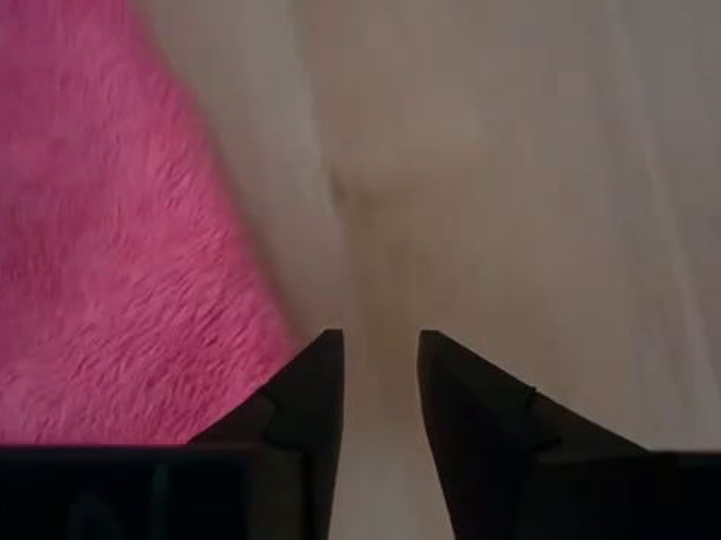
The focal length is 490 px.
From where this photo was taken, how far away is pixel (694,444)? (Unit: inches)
5.5 in
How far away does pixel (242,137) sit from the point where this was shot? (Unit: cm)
14.4 cm
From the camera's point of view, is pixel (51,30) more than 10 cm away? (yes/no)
Yes
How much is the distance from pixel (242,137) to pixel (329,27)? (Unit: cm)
4.2 cm
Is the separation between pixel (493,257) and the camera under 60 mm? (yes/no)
No
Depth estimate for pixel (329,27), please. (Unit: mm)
146 mm
